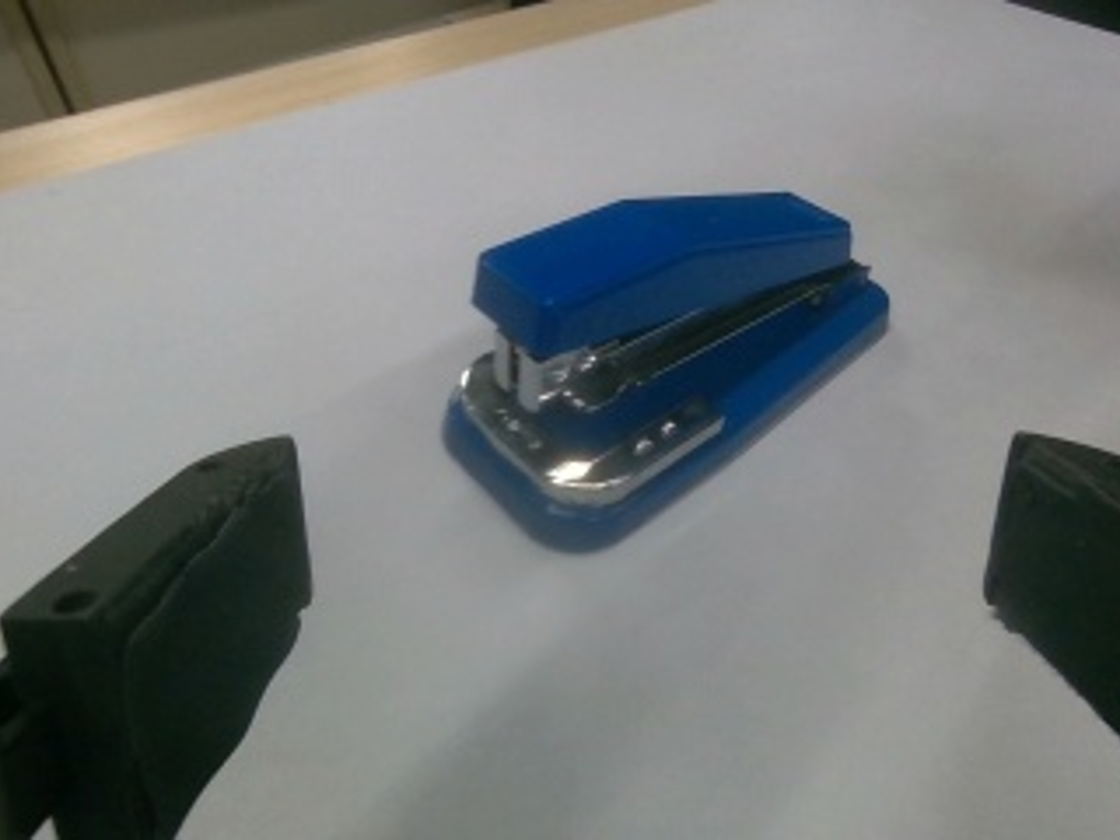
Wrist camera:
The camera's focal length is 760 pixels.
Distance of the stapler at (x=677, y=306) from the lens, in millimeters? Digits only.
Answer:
168
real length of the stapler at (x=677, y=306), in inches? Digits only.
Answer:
4.5
